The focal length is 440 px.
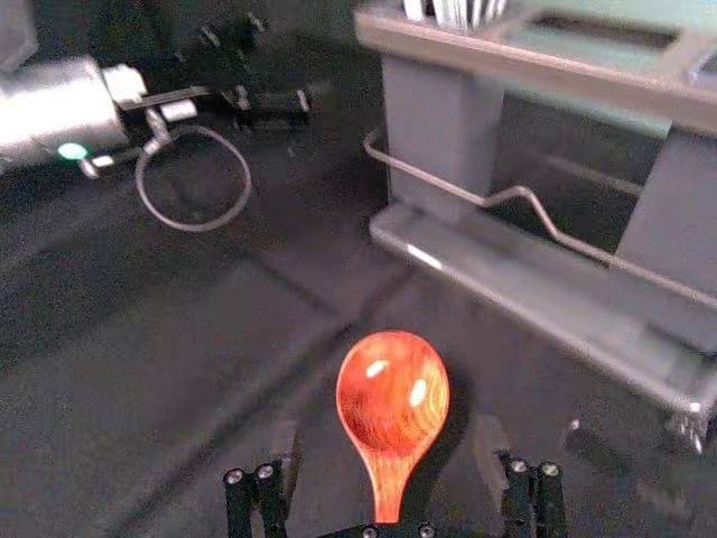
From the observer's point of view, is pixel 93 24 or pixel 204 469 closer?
pixel 204 469

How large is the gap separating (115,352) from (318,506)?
175mm

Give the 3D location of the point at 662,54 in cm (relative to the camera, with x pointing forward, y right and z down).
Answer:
(16.7, 11.7, -8.2)

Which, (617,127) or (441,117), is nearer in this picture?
(441,117)

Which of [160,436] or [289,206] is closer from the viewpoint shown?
[160,436]

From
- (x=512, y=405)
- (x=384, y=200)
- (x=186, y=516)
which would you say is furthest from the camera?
(x=384, y=200)

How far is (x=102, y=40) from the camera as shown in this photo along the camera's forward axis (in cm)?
62.8

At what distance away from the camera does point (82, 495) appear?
237mm

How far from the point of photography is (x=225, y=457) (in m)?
0.246

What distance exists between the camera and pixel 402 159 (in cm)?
28.8

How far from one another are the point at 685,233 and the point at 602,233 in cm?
15.9

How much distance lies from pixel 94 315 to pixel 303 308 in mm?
155

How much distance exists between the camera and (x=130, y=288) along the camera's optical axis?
336 millimetres

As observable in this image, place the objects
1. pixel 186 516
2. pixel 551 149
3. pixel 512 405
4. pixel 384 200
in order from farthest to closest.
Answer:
pixel 551 149
pixel 384 200
pixel 512 405
pixel 186 516

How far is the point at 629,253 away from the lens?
21.3 cm

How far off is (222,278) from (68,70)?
6.53 inches

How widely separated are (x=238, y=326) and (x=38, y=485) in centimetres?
13.9

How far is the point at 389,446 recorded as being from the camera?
22.5cm

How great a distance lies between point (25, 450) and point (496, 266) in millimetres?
317

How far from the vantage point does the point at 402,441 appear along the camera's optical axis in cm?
22.7

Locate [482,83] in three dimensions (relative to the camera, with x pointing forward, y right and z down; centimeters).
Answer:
(22.9, 6.5, -9.7)

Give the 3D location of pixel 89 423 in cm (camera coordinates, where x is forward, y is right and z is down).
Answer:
(26.5, -16.3, 9.3)

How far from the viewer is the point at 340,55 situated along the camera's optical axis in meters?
0.616
